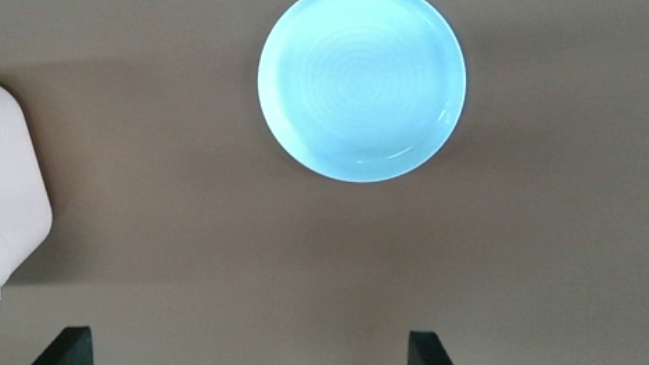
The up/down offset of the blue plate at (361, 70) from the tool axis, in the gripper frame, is 9.2 cm up.
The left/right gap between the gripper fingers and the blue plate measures 7.6 cm to the right.
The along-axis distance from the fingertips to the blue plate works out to 33.3 cm.
